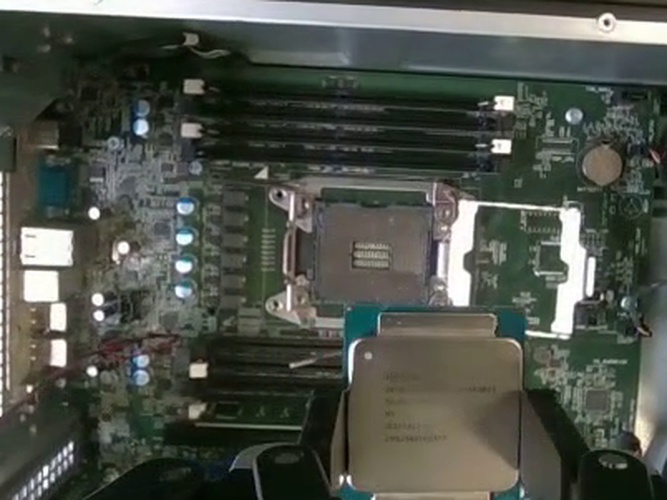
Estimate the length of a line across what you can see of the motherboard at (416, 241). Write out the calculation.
True size ≈ 28.3 cm
Edges: (90, 259), (648, 229)
Apparent size = √((648 − 90)² + (259 − 229)²) = 559 px
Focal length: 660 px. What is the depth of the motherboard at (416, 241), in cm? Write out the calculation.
Depth = focal length × true size / apparent size = 660 × 28.3 / 559 = 33.4 cm
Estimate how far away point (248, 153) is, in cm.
32.3
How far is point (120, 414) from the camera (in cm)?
33.3
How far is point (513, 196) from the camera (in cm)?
33.2
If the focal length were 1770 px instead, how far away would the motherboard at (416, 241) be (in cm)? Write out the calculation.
Depth = focal length × true size / apparent size = 1770 × 28.3 / 559 = 89.6 cm
